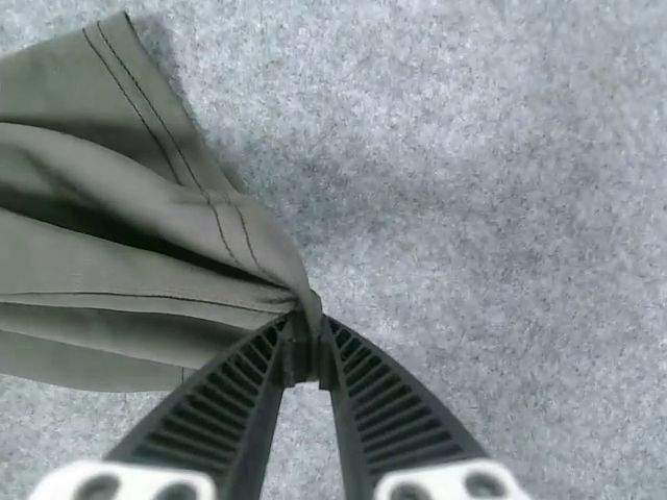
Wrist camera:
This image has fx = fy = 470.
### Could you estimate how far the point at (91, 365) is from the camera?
Close to 204 millimetres.

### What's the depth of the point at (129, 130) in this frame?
I'd say 199 millimetres.

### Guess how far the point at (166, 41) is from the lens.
The point at (166, 41) sits about 212 millimetres away.

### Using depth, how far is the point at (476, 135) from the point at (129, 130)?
They're about 159 millimetres apart.

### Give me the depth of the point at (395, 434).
Close to 88 millimetres.

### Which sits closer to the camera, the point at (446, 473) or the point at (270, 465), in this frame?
That's the point at (446, 473).

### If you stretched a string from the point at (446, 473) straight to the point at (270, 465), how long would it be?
I'd say 187 millimetres.

